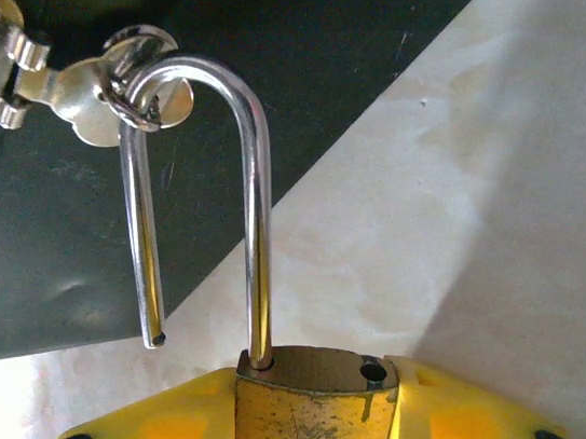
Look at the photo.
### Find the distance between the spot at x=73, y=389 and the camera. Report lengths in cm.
22.3 centimeters

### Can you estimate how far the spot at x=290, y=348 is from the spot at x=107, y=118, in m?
0.056 meters

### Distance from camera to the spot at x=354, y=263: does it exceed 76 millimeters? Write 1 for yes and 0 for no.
1

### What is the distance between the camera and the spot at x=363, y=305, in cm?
10.3 centimeters

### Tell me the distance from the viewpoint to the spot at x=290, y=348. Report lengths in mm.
88 millimeters

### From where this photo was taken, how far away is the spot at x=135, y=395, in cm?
17.8 centimeters

